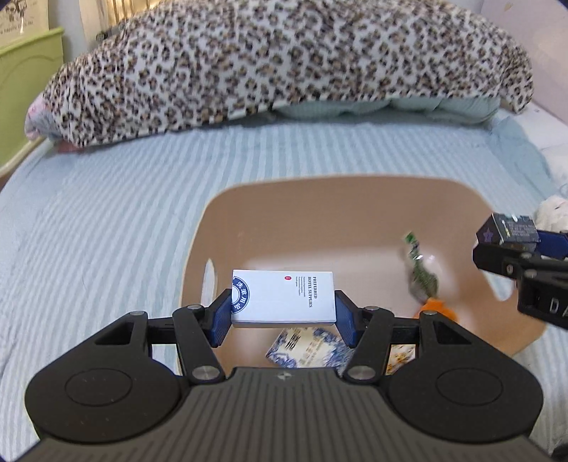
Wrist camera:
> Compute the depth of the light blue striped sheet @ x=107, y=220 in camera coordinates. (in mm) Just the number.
366
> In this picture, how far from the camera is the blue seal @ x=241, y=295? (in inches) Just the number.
5.4
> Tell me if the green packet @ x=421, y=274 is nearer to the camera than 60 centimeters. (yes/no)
Yes
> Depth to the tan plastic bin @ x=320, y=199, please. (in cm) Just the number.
26.2
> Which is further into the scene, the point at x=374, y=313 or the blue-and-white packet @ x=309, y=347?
blue-and-white packet @ x=309, y=347
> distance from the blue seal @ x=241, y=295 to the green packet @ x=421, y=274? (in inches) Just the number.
8.2
